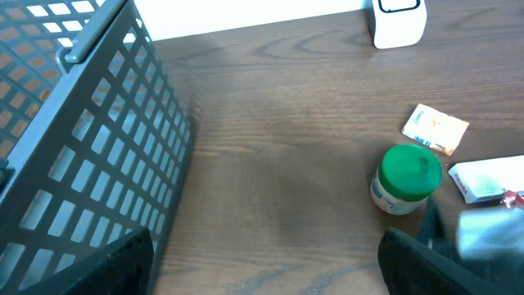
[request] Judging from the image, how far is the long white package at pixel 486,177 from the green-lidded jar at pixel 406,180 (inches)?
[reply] 5.4 inches
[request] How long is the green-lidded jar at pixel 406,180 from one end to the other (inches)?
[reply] 3.7 inches
